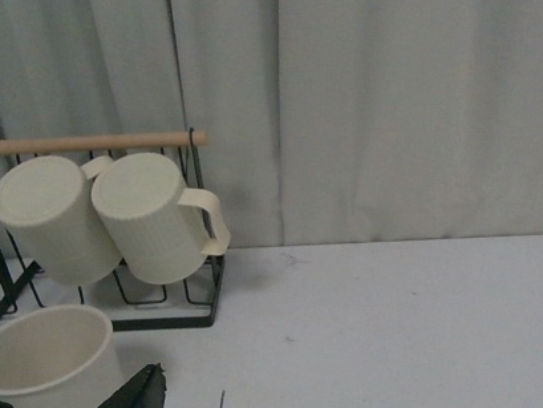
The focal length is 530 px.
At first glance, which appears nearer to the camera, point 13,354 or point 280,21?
point 13,354

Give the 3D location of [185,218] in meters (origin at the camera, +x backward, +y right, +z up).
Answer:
(-0.456, -0.072, -0.013)

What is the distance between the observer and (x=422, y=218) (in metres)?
0.627

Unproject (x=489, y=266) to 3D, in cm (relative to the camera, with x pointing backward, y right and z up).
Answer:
(-58.7, 25.1, -7.1)

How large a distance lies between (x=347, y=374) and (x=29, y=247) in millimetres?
290

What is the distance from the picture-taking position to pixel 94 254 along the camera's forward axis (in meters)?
0.473

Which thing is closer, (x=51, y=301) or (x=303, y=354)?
(x=303, y=354)

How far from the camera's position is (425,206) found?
0.614 meters

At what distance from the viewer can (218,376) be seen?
1.515 feet

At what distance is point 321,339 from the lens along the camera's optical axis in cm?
49.5

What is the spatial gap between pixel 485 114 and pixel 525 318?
0.213m

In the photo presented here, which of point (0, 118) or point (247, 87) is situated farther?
point (0, 118)

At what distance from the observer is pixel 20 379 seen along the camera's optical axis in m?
0.407

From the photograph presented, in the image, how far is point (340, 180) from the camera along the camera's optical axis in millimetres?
592

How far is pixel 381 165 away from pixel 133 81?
0.881 ft

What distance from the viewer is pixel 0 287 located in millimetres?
622

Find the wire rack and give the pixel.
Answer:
(166, 323)

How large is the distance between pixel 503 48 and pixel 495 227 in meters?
0.226
